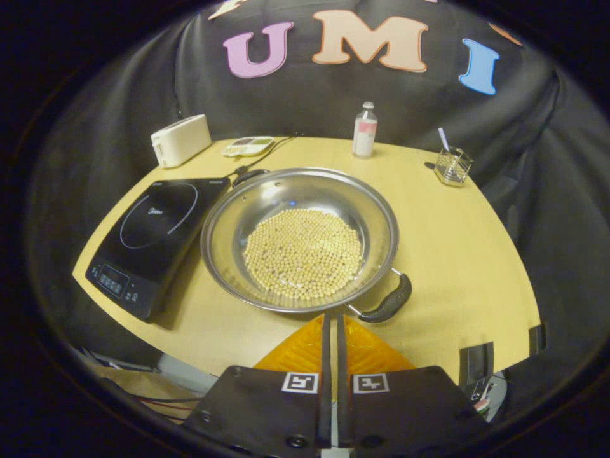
Depth estimate for the surface at [279, 110], please. I need it in inches.
Roughly 25.5in from the viewpoint.
From where this photo was taken, how far away is the wooden table near [467, 248] (inches)?
Approximately 11.6in.
Between the surface at [237, 191] and the straw near [443, 139], which is further from where the shot was taken?
The straw near [443, 139], it's more distant.
Give me the depth of the wide steel pot near [300, 238]. I need it in inches.
13.0in or so.
